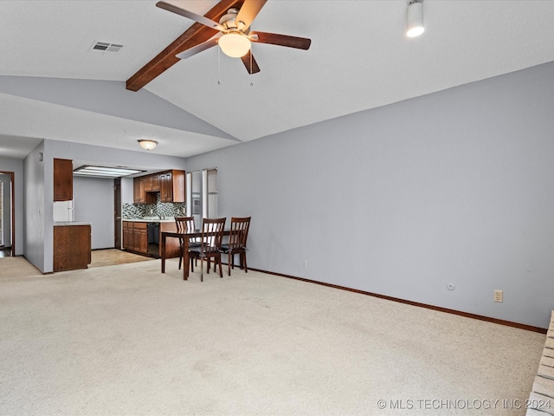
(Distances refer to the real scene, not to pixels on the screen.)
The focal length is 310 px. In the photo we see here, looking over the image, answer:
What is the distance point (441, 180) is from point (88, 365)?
3.65 meters

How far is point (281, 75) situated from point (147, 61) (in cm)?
158

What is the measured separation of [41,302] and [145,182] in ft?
16.1

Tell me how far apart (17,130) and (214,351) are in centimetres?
476

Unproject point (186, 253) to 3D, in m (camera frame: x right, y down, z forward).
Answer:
(-1.42, 0.71, 4.82)

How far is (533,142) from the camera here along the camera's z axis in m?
2.83

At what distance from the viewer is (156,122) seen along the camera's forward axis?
4586 millimetres

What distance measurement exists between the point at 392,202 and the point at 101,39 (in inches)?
141

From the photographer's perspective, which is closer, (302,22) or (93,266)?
(302,22)

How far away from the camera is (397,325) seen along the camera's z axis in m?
2.94

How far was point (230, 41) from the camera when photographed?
2.26 m

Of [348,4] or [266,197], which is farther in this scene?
[266,197]

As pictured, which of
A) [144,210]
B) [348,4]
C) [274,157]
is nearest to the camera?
[348,4]

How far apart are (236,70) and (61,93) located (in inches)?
84.4

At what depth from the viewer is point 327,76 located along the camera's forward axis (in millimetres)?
3531

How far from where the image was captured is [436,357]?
2.30 metres

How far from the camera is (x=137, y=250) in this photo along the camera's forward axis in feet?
25.6

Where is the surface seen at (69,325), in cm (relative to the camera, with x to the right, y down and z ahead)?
(-199, 113, 296)

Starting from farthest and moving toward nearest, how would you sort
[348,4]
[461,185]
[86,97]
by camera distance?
[86,97] → [461,185] → [348,4]

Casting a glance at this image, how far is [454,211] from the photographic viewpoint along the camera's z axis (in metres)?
3.29

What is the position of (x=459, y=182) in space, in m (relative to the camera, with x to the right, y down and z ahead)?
(1.92, -0.27, 3.25)

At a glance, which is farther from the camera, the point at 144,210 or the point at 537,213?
the point at 144,210

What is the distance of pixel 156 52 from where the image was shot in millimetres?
3395
